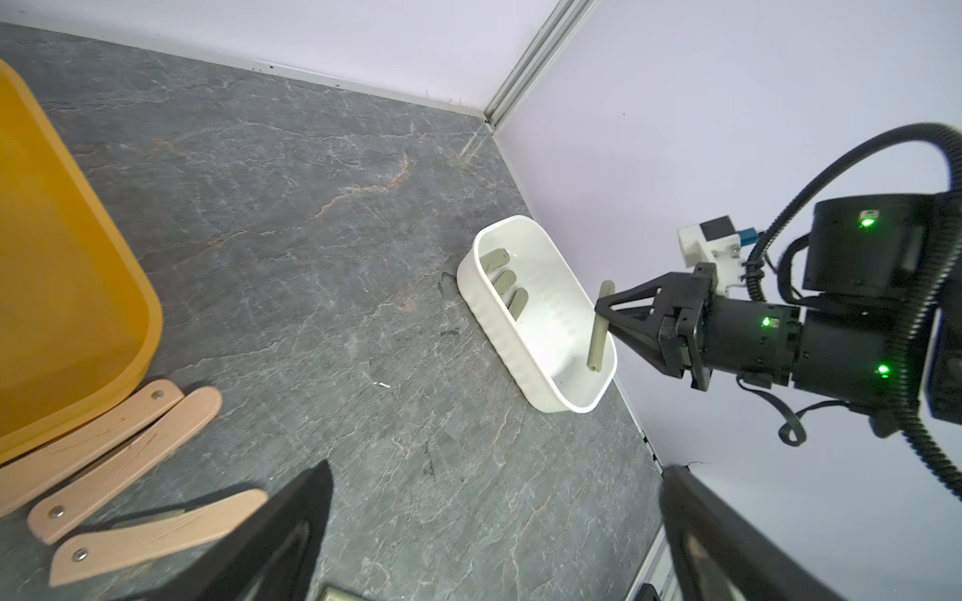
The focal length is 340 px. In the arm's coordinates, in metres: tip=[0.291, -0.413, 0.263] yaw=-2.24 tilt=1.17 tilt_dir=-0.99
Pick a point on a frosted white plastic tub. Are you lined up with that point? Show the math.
Frosted white plastic tub: at (556, 301)
Where the gripper would land if lowered vertically: (300, 520)
Error right in the picture ≈ 0.276 m
Error up in the picture ≈ 0.268 m
Picture right, in the arm's axes = (cos(yaw), sin(yaw)) = (cos(-2.24), sin(-2.24)) = (-0.620, -0.784)
Picture up, in the arm's axes = (-sin(yaw), cos(yaw)) = (0.784, -0.620)
Move = error right × picture right + error up × picture up = 0.276 × (-0.620, -0.784) + 0.268 × (0.784, -0.620) = (0.039, -0.383) m
Target = tip + move = (0.291, -0.413) + (0.039, -0.383) = (0.330, -0.796) m
Distance to move = √(0.039² + (-0.383)²) = 0.385 m
Lined up (within 0.02 m)? 0.385 ≥ 0.02, so no
